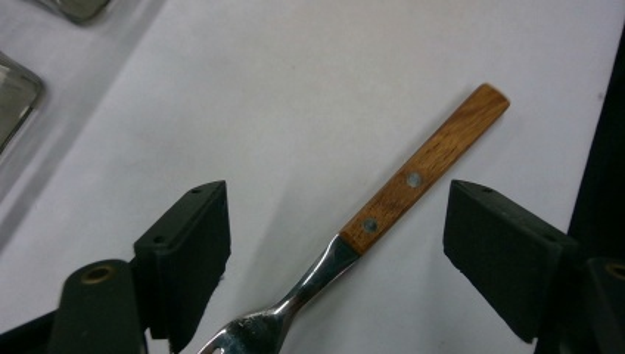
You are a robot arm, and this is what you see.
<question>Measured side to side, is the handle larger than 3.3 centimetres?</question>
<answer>no</answer>
